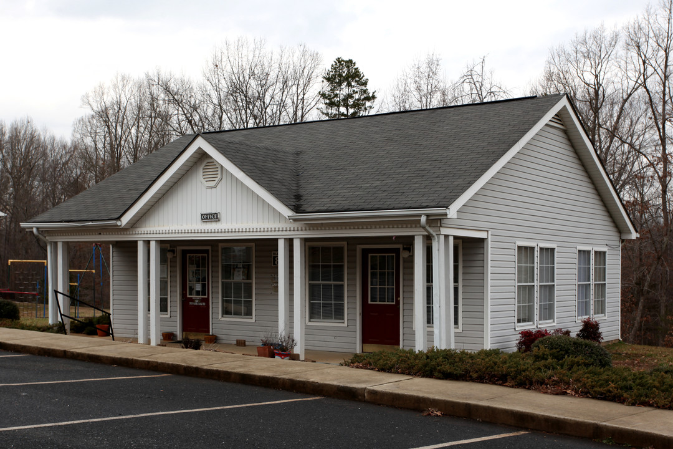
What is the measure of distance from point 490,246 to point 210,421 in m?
7.37

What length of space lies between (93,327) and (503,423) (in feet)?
41.7

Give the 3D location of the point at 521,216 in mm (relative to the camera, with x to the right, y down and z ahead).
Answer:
(3889, -163, 14430)

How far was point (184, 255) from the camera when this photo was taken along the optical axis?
17.4 m

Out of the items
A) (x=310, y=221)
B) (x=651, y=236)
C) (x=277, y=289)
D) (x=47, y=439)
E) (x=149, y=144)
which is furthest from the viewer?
(x=149, y=144)

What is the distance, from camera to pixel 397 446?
677cm

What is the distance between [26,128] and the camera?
50.5 meters

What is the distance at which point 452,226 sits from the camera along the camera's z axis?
12008mm

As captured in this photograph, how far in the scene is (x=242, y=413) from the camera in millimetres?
8203

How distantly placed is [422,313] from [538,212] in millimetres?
4709

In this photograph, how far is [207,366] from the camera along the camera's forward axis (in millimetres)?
10977

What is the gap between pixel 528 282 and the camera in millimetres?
14578

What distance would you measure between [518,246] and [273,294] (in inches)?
220

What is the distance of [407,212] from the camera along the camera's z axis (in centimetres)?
1146

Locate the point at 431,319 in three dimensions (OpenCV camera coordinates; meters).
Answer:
(1.91, 1.91, 13.79)

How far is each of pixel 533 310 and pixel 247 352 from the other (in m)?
6.22

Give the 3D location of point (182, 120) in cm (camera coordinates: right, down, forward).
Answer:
(-903, -610, 4044)

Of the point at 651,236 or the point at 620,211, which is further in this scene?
the point at 651,236

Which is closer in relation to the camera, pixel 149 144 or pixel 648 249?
pixel 648 249

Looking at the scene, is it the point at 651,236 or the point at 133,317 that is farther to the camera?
the point at 651,236

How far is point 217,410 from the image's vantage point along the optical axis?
27.3 ft

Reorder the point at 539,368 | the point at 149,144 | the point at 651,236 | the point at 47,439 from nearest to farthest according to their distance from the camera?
the point at 47,439, the point at 539,368, the point at 651,236, the point at 149,144

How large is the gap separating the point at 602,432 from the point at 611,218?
487 inches
